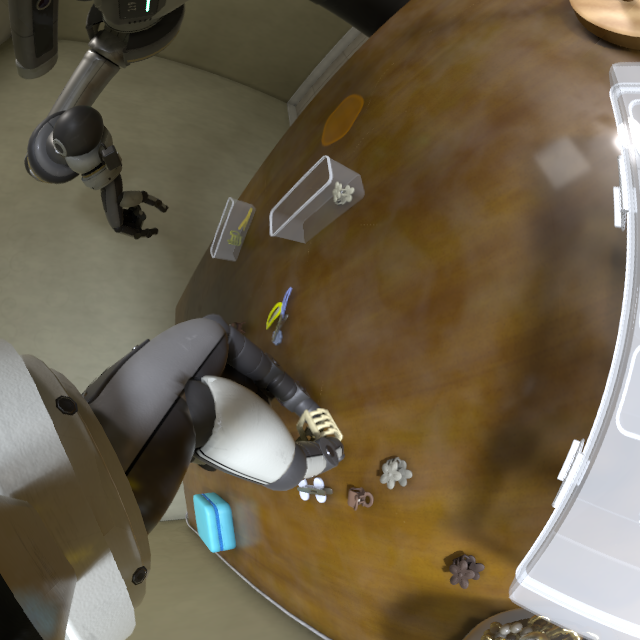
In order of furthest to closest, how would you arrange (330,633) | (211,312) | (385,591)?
1. (211,312)
2. (330,633)
3. (385,591)

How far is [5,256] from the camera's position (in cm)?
64.8

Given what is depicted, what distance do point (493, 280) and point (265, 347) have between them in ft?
0.94

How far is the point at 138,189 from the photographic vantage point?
42.40 inches

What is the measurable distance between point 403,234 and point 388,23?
305 mm

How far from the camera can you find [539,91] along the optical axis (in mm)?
125

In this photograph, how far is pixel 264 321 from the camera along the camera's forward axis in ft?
1.28

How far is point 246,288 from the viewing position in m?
0.45

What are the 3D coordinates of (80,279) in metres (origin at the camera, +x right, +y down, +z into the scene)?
(-0.840, -0.142, 0.832)

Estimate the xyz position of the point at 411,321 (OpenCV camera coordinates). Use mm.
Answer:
(65, 1, 209)

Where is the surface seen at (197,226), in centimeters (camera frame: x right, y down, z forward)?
(-53.2, -40.6, 120.9)

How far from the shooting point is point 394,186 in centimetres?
23.2

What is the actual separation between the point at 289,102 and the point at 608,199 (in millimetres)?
2655

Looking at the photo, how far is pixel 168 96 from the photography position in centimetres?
134.6

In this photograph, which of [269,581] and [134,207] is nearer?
[269,581]

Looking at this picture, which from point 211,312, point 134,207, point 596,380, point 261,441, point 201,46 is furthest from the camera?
point 201,46

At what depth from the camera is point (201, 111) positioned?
1.47 metres

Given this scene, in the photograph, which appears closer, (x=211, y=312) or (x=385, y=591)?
(x=385, y=591)

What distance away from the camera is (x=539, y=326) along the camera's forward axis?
136 millimetres

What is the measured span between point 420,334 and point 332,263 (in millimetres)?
122

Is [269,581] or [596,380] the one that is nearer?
[596,380]

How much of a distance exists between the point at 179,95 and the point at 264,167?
66.20 inches

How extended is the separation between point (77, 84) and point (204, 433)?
691 millimetres
